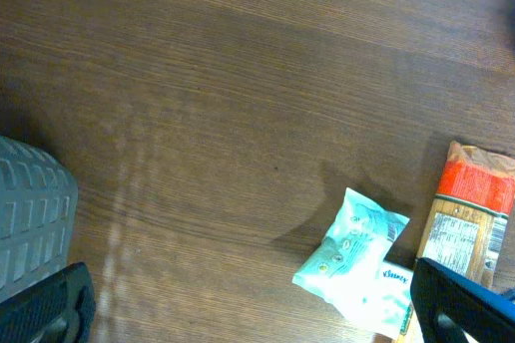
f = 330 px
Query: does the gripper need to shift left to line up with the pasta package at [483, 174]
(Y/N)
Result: N
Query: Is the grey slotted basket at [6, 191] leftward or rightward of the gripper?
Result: left
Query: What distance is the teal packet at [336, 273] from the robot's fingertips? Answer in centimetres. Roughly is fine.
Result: 27 cm
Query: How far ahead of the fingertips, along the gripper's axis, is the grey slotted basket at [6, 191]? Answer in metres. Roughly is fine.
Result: 0.12 m
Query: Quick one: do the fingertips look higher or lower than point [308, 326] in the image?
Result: higher
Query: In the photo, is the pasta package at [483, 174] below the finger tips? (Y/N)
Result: N
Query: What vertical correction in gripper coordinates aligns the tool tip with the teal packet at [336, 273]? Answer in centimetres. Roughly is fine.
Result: down 18 cm
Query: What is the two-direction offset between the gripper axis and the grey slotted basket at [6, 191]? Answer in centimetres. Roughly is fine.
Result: left 17 cm; down 4 cm
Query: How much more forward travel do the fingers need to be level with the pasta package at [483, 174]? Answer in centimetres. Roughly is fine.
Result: 24 cm
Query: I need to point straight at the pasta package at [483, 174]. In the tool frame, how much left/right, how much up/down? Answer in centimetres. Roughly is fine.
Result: right 25 cm; down 9 cm
